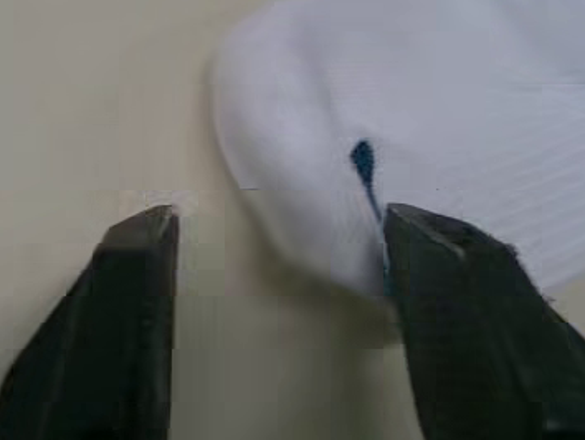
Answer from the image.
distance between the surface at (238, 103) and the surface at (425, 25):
52 mm
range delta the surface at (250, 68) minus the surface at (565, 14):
-55 mm
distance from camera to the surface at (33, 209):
107 mm
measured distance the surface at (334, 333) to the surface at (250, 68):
45 mm
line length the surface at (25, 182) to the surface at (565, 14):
130 mm
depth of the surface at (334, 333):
109 mm
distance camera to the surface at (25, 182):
109 mm
